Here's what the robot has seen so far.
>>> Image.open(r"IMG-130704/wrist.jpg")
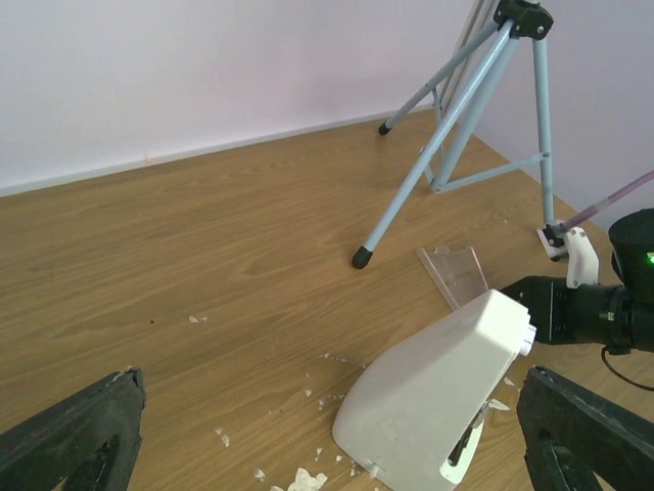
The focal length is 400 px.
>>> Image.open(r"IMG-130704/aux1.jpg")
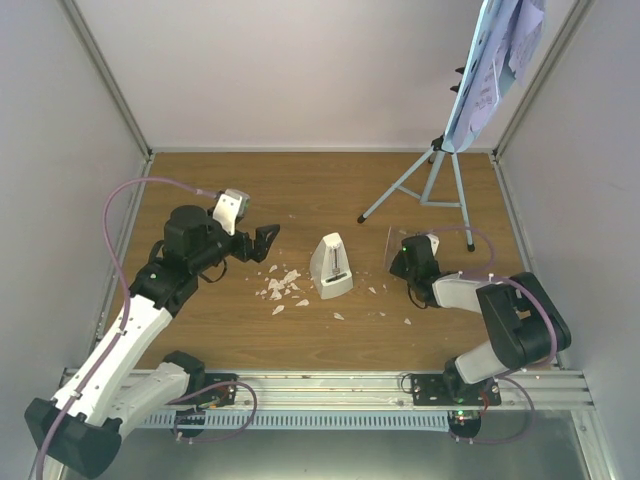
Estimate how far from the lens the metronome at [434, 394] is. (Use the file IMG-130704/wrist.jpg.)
10.0 inches
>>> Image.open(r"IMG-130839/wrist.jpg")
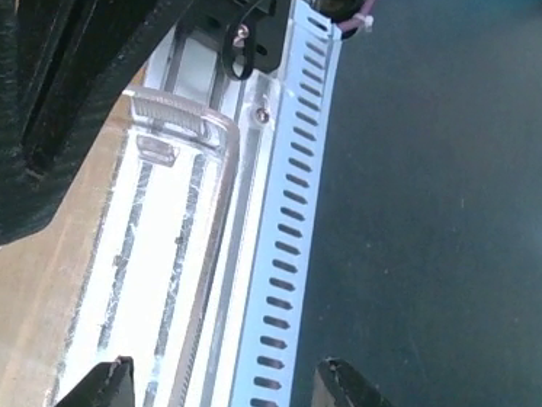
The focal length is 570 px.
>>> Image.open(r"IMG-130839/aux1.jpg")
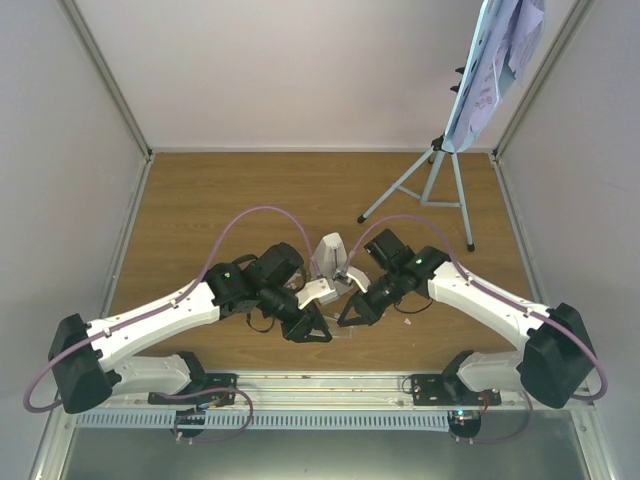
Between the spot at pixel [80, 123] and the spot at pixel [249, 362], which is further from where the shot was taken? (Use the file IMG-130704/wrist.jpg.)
the spot at pixel [80, 123]
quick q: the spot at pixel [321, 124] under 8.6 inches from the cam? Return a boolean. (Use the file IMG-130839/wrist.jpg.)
false
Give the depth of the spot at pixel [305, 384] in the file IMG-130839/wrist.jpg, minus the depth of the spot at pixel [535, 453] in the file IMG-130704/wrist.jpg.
9.5 inches
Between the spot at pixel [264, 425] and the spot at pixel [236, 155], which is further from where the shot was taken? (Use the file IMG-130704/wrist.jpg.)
the spot at pixel [236, 155]
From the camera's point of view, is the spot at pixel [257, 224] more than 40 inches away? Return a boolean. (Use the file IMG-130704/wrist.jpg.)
false
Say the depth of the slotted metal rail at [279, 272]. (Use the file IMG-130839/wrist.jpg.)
13.1 inches
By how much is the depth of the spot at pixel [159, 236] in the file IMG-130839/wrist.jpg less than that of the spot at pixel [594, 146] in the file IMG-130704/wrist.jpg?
15.0 inches
